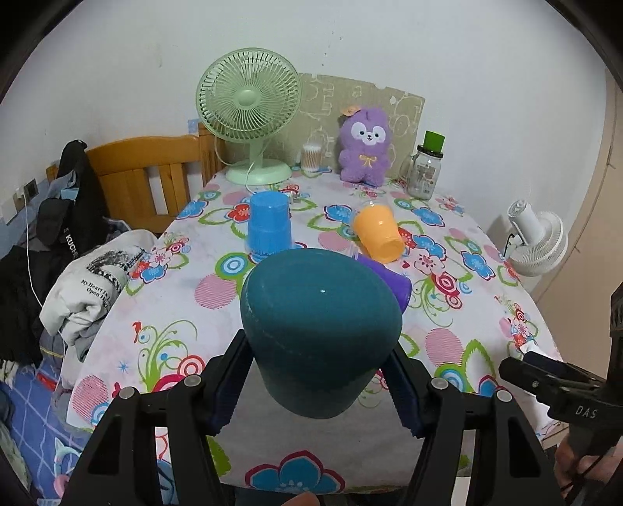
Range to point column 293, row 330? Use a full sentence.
The camera sees point column 293, row 330 at a depth of 8.6cm.
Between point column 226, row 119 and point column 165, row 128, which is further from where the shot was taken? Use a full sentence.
Given point column 165, row 128 and point column 226, row 119, the farther one from the lens is point column 165, row 128.
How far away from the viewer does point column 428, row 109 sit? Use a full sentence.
As far as I can tell, point column 428, row 109 is 52.9cm from the camera.
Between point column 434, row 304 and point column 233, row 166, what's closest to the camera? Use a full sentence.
In this photo, of point column 434, row 304 and point column 233, row 166, the one closer to the camera is point column 434, row 304.
